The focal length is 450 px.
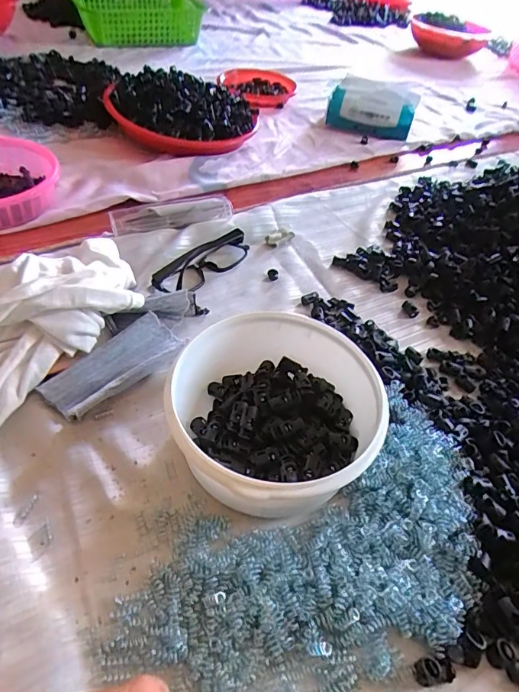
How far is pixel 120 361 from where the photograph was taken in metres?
0.427

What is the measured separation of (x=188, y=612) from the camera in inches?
11.36

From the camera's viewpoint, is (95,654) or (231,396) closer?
(95,654)

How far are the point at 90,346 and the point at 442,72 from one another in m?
1.441

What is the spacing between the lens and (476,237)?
561mm

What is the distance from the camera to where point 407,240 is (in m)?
0.590

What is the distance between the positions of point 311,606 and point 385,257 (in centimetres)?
40.6

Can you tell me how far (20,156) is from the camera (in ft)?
2.176

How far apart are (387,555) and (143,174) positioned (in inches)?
24.68

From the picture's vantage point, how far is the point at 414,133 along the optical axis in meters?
0.823

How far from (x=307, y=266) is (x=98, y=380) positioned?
283mm

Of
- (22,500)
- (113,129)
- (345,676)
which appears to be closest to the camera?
(345,676)

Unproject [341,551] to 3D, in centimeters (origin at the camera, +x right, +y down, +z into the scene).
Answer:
(5.8, 14.4, 31.3)

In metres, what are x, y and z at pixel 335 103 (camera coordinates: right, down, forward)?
(0.137, -0.437, 0.806)

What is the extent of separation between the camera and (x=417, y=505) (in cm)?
32.9

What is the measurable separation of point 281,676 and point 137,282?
0.390m

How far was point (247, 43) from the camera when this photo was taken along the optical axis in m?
1.409

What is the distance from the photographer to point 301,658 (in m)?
0.277

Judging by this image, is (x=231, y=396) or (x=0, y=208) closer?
(x=231, y=396)

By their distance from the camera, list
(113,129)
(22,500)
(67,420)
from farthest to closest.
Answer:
(113,129)
(67,420)
(22,500)

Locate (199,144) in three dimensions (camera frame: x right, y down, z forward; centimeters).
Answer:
(-9.9, -33.3, 74.1)

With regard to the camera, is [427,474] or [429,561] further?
[427,474]

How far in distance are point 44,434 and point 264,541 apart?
20.3 centimetres
